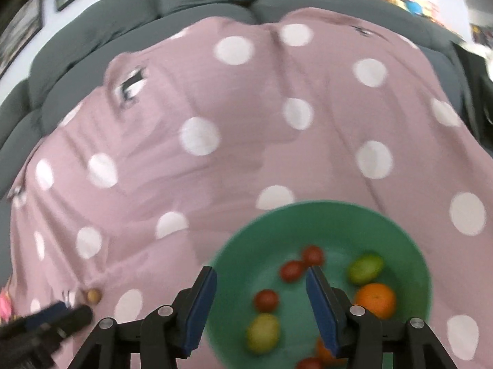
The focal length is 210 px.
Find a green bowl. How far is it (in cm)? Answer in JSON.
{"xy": [347, 230], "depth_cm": 23.2}
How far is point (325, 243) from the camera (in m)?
0.253
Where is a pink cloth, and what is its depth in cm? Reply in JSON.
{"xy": [213, 127], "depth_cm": 32.9}
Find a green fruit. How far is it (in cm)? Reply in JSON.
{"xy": [263, 332], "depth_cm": 17.7}
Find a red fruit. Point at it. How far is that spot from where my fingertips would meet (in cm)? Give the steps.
Where the fingertips would meet: at (264, 273), depth ≈ 12.9 cm
Red fruit: at (291, 270), depth ≈ 23.9 cm
Forward = object depth − fingertip depth = 23.9 − 12.9 = 11.0 cm
Right of the fingertips ≈ 3.2 cm
Down from the fingertips ≈ 2.8 cm
Distance = √(forward² + right² + down²) = √(11.0² + 3.2² + 2.8²) = 11.8 cm
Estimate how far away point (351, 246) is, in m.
0.238
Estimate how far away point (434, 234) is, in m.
0.236
